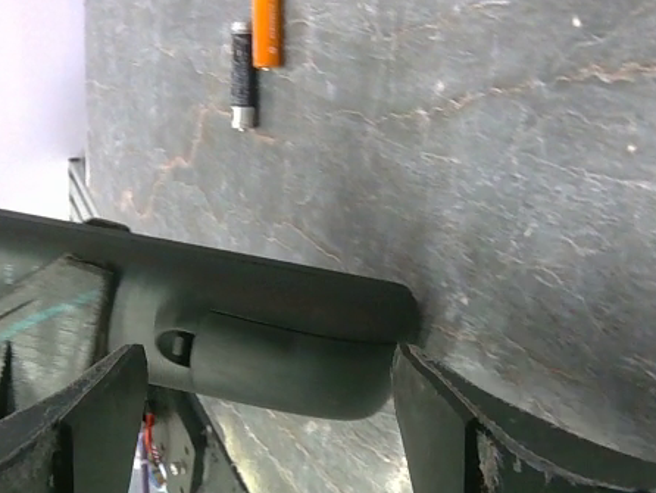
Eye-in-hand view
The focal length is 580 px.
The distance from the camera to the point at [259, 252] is 0.26 metres.
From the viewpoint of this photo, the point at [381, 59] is 0.18 metres away.
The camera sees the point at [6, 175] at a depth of 0.58 metres.
